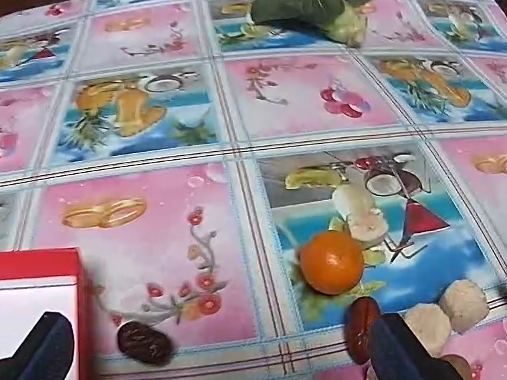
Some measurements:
Query: From this vantage point, how far off is the rough orange-brown fruit located at 331,259?
Result: Looks like 188 mm.
Query: teleop here, will the rough orange-brown fruit located at 331,259 fit between the pads at 19 mm open? Return a boolean.
Result: false
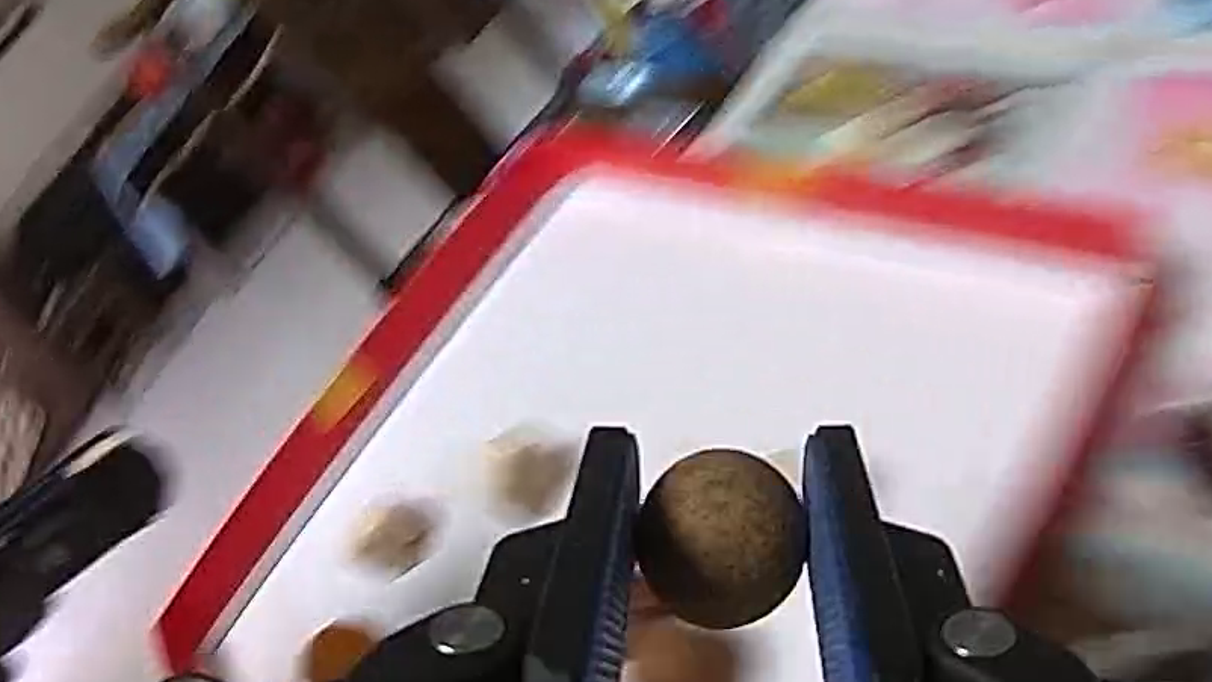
Query: From this vantage point, how far off is the tray?
Result: Looks like 298 mm.
Query: teleop here, will the brown round fruit located at 720,534 fit between the pads at 49 mm open? Return a boolean.
Result: true
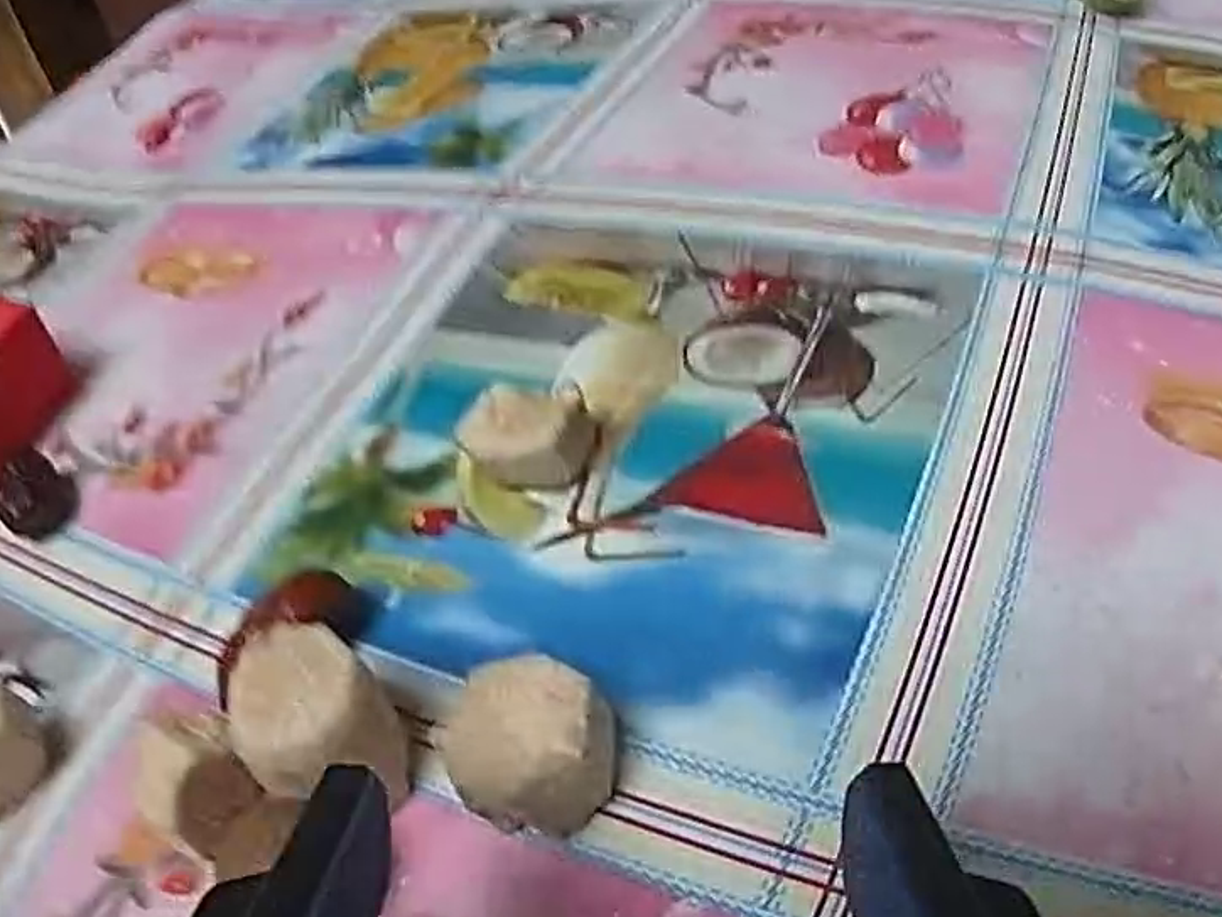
Query: From this vantage point, how far off is the beige hexagonal chunk located at 532,745?
Result: Looks like 147 mm.
Query: teleop here, will the beige hexagonal chunk located at 532,745 fit between the pads at 14 mm open? Return a boolean.
Result: false
